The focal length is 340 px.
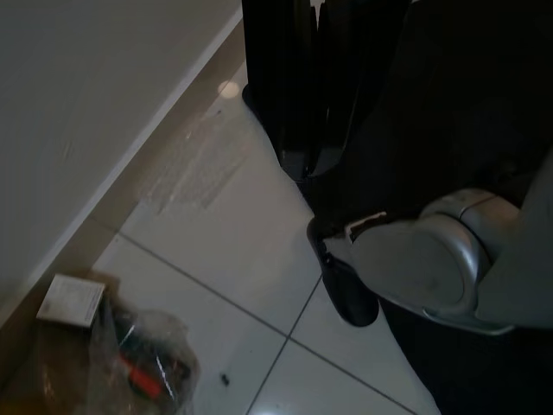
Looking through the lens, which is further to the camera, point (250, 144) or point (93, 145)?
point (250, 144)

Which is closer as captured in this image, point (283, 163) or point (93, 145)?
point (283, 163)

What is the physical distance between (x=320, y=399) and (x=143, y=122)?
556 mm

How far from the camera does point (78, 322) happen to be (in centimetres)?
51.9

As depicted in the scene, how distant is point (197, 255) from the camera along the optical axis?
62.9 centimetres

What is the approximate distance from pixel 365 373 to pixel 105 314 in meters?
0.446

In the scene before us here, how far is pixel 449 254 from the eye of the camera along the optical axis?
0.233 m

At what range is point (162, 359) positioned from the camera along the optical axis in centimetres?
53.6

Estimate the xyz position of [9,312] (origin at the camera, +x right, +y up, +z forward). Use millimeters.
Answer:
(-405, -150, 501)

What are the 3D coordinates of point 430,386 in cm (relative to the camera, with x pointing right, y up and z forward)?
(25.2, -28.6, 55.2)

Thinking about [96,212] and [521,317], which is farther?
[96,212]

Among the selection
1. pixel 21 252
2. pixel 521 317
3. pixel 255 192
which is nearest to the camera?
pixel 521 317

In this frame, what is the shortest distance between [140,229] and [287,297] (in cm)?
30.6

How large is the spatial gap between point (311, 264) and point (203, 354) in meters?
0.245

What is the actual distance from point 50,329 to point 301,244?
43.1 cm

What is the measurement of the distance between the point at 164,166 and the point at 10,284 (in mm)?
311

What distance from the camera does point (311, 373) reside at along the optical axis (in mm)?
570

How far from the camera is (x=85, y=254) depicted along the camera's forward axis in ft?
1.946

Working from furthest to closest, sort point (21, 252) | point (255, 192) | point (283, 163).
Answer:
point (255, 192) → point (21, 252) → point (283, 163)

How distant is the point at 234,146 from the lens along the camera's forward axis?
691 mm

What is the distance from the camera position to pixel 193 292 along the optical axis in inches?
23.99

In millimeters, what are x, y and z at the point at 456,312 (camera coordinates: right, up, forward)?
(130, -72, 243)

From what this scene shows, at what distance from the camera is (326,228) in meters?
0.583
